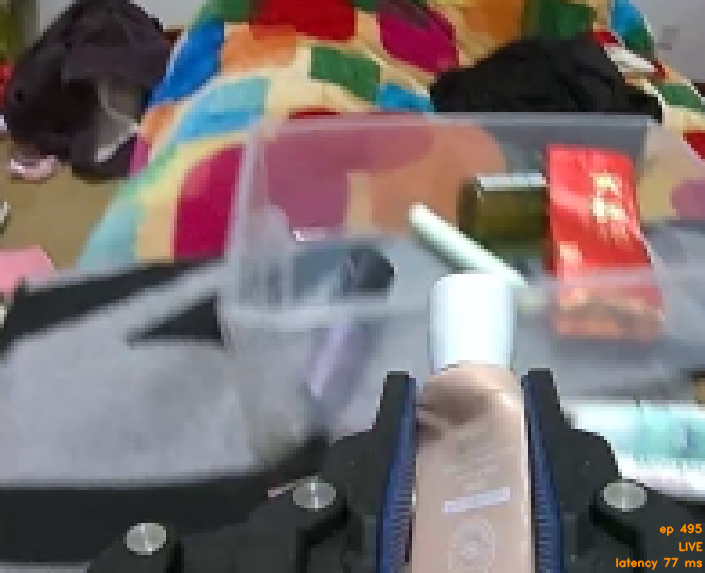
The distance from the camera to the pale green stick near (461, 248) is 30.8 cm.
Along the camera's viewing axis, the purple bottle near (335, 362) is 20.3 cm out.
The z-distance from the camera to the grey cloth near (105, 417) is 23.7 cm.
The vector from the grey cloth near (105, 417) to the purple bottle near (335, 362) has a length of 11.9 cm.
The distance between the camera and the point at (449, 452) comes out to 10.4 cm.
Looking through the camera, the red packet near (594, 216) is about 28.9 cm away.
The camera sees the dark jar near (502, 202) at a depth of 31.0 cm.
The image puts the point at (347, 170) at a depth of 32.3 cm.
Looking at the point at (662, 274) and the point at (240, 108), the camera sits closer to the point at (662, 274).
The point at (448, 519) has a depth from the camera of 9.1 cm.
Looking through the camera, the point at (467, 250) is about 30.5 cm away.
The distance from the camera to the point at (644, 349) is 22.4 cm.
